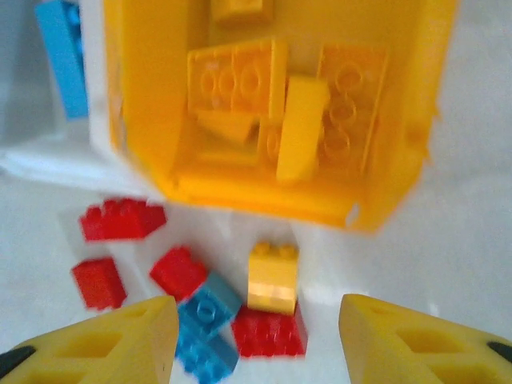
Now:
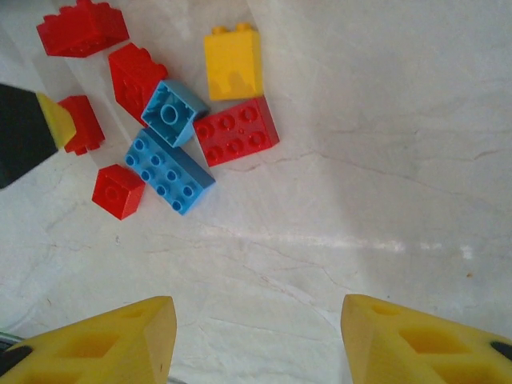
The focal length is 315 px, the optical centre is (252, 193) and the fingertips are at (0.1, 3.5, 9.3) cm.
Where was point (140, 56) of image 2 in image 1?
[183, 259]
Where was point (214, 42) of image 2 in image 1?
[258, 262]
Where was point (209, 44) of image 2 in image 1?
[253, 262]
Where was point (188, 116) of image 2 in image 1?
[226, 318]
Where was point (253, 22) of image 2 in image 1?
[295, 241]
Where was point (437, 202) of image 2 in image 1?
out of view
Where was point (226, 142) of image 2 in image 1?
[261, 344]
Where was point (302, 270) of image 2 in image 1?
out of view
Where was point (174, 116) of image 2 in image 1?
[211, 316]
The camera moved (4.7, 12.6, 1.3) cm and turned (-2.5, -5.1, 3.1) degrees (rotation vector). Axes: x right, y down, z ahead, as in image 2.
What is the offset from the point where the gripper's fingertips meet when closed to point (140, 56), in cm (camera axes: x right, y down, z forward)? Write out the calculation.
Match in image 1: (183, 259)
Lens distortion: small
Corrected for the turn = (183, 259) rotated by (2.5, 5.1, -3.1) degrees = (216, 247)
Shift in y = 247 - 56 = 191 px
Pixels from centre = 247 - 193 = 54 px
Depth = (focal length · move down - pixels from centre · move ahead) / shift = (315 · 12.6 - 54 · 1.3) / 191 = (3969 - 70.2) / 191 = 3898.8 / 191 = 20.4 cm
Right of the camera = (x - centre x) · depth / focal length = (140 - 252) · 20.4 / 315 = -7.3 cm
Down from the camera = (y - centre y) · depth / focal length = (56 - 193) · 20.4 / 315 = -8.9 cm
Offset = (right, down, depth) - fingertips = (-7.3, -8.9, 20.4) - (0.1, 3.5, 9.3) = (-7.4, -12.4, 11.1) cm
Between the fingers? no
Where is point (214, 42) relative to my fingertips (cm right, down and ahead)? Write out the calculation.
Match in image 1: (258, 262)
Lens distortion: small
Corrected for the turn = (258, 262) rotated by (2.5, 5.1, -3.1) degrees = (289, 247)
Shift in y = 247 - 42 = 205 px
Pixels from centre = 247 - 193 = 54 px
Depth = (focal length · move down - pixels from centre · move ahead) / shift = (315 · 12.6 - 54 · 1.3) / 205 = (3969 - 70.2) / 205 = 3898.8 / 205 = 19.0 cm
Right of the camera = (x - centre x) · depth / focal length = (214 - 252) · 19.0 / 315 = -2.3 cm
Down from the camera = (y - centre y) · depth / focal length = (42 - 193) · 19.0 / 315 = -9.1 cm
Offset = (right, down, depth) - fingertips = (-2.3, -9.1, 19.0) - (0.1, 3.5, 9.3) = (-2.4, -12.6, 9.7) cm
Between the fingers? no
